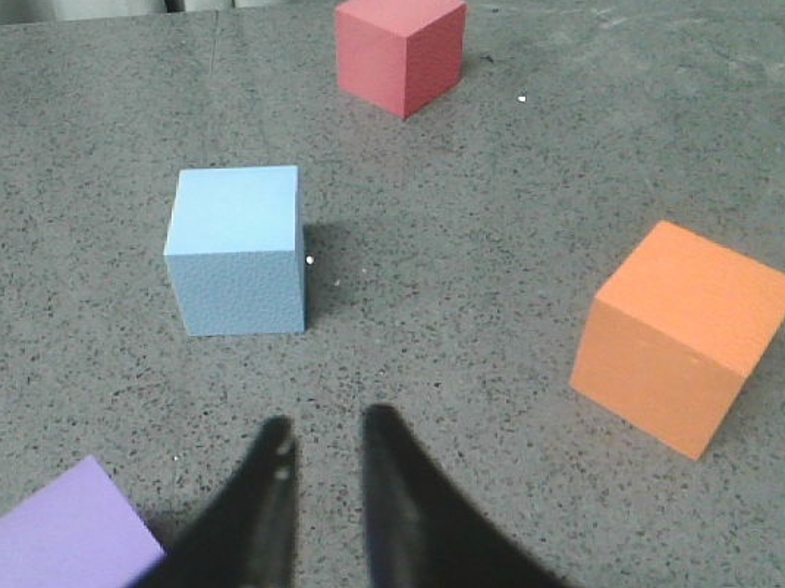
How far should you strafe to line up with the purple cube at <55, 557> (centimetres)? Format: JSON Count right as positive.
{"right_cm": -8.8}
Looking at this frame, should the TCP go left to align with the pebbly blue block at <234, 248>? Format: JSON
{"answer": true}
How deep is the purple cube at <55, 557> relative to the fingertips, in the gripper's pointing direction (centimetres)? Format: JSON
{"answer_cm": 8.5}
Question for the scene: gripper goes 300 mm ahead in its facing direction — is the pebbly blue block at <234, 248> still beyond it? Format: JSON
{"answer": false}
